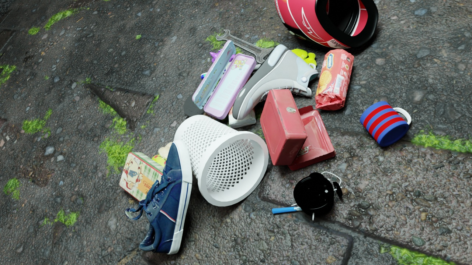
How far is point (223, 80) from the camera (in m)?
0.921
